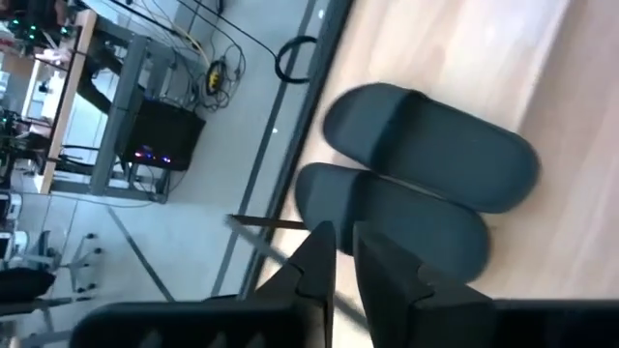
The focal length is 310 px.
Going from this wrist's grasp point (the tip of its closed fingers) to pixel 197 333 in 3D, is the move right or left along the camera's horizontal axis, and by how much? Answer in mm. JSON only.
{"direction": "left", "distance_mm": 23}

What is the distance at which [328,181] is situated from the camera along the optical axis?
34.9 cm

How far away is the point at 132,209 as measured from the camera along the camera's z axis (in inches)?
122.88

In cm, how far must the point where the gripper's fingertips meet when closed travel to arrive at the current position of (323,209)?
23.6

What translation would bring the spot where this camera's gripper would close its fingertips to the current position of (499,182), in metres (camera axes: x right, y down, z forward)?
(0.150, -0.015, 0.156)

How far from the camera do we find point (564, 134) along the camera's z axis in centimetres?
30.1

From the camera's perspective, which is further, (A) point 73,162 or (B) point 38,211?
(B) point 38,211

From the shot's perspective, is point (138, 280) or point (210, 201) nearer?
point (210, 201)

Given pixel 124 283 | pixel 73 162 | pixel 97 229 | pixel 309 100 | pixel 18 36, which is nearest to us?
pixel 309 100

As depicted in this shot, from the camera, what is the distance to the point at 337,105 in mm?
385

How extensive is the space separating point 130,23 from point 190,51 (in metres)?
0.462

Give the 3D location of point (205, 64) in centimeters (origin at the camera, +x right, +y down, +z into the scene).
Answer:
(-87.5, -93.0, 256.3)

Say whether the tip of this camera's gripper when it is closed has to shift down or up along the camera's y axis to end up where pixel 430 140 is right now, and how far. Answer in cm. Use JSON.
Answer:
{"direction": "up", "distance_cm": 5.6}

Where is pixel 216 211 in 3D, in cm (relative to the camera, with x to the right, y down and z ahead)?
(-65.9, 23.3, 215.4)

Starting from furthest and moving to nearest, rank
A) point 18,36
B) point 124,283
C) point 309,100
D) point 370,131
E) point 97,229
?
point 97,229 > point 124,283 > point 18,36 > point 309,100 > point 370,131

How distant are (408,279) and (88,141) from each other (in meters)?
3.116

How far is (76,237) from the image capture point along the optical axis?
3.846 m

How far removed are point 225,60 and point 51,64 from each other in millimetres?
1117

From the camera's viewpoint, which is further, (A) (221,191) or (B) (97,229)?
(B) (97,229)

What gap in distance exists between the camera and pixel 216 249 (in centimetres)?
208.2

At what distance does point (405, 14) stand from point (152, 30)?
2.723 metres

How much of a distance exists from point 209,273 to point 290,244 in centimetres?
179.2

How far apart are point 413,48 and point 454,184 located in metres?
0.181

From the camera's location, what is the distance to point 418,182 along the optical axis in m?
0.312

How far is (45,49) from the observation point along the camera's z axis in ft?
6.897

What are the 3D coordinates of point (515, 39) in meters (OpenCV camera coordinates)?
(0.198, -0.135, 0.302)

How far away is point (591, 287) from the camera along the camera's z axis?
270 millimetres
